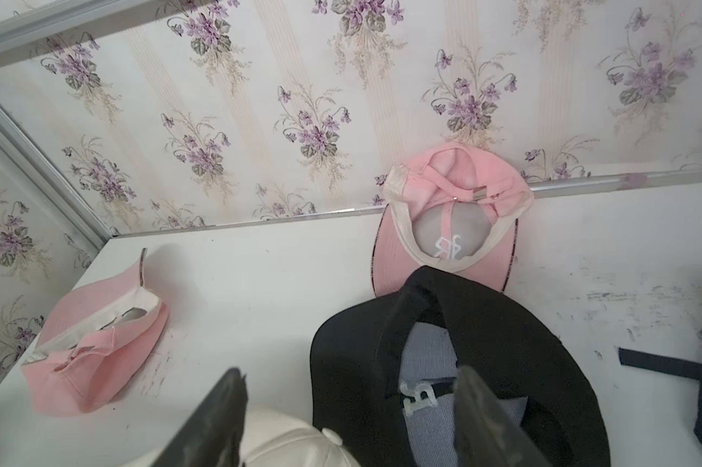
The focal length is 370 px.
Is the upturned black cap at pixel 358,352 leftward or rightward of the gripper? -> Confirmed: right.
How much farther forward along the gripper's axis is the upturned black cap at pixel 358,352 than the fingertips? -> Something like 19.7 cm.
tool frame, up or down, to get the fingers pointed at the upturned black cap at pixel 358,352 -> It's down in the gripper's frame.
